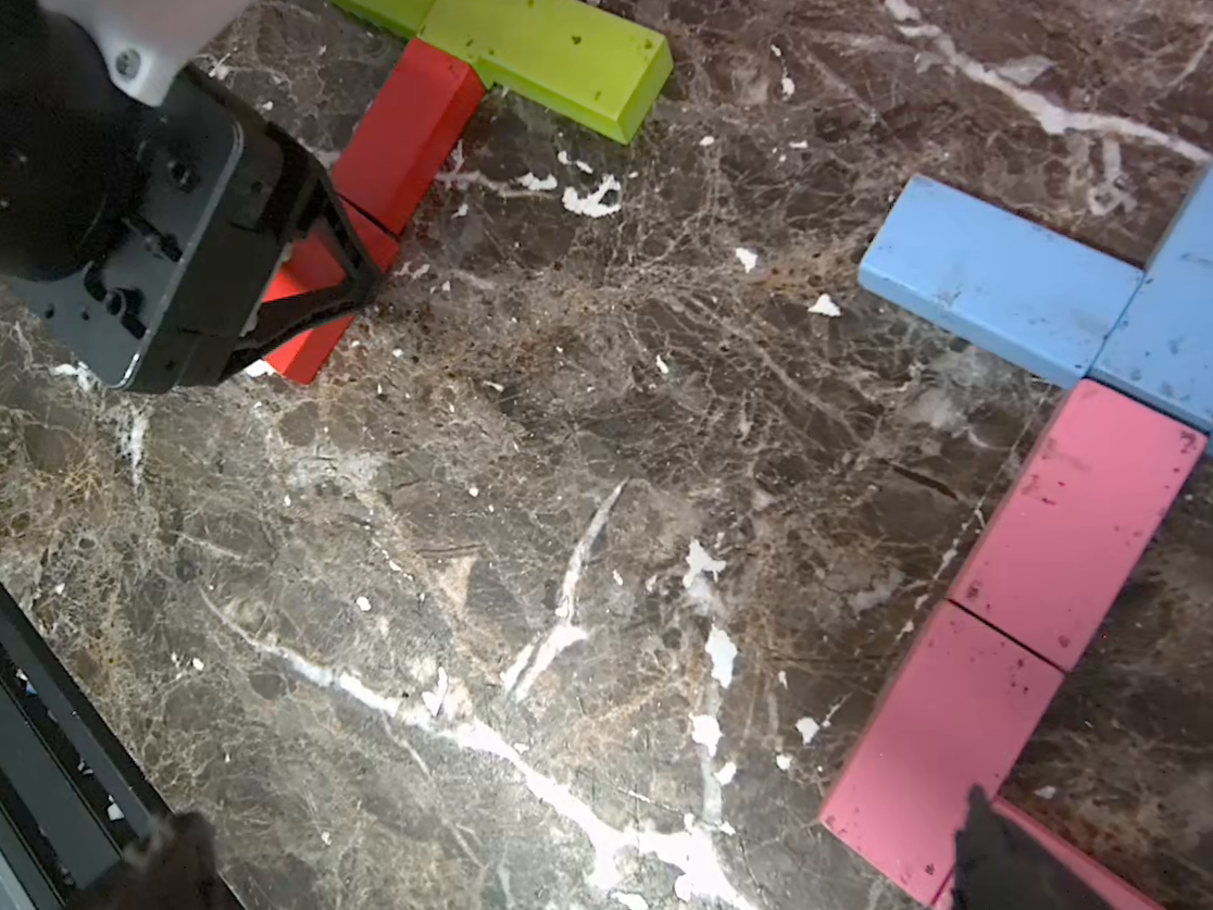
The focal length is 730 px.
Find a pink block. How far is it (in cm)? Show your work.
Pixel: (1077, 518)
Opposite edges: (1007, 634), (1146, 406)
Apparent span = √((1146 - 1007)² + (634 - 406)²) = 267 px
Physical span ≈ 6.0 cm
Distance = focal length × physical span / apparent span = 730 × 6.0 / 267 = 16.4 cm
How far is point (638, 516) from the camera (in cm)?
22.4
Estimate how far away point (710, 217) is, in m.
0.23
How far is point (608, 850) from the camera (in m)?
0.21
